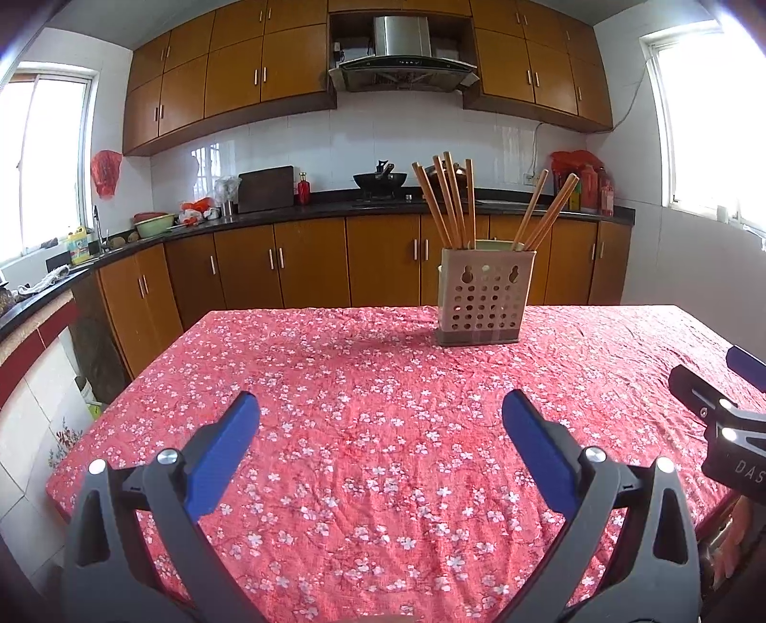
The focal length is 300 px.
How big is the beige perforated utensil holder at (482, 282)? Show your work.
Physical size ≈ 15.4 cm
Edge pixels: (484, 344), (488, 240)
Apparent size = √((488 - 484)² + (344 - 240)²) = 104 px
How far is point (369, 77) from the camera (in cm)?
136.2
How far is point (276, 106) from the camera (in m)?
1.41
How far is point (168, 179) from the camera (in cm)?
173.4
